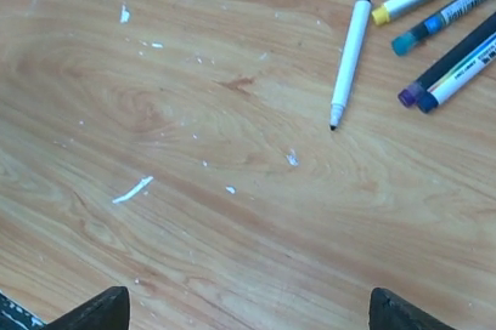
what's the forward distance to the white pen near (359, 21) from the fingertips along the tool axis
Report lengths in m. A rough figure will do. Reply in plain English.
I'd say 0.20 m.
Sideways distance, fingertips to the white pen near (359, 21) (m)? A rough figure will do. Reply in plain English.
Probably 0.07 m to the right.
